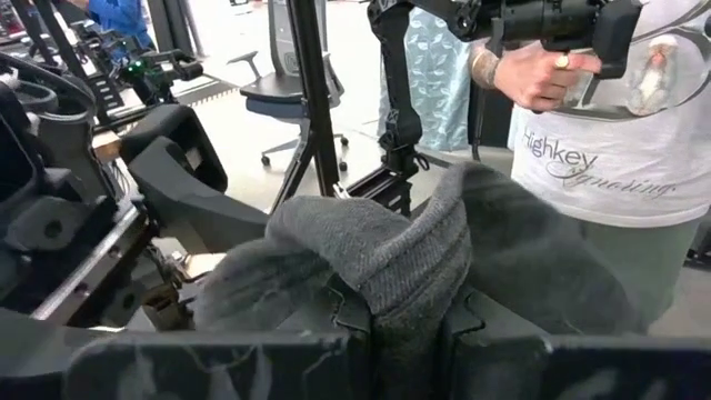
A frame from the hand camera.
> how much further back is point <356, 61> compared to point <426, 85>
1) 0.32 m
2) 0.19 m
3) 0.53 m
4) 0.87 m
3
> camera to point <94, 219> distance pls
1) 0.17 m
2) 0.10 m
1
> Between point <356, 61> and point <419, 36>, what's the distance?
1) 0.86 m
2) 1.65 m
1
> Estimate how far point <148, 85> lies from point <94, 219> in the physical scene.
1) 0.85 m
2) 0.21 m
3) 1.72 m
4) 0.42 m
3
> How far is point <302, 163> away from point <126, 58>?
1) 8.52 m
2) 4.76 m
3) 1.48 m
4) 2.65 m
3
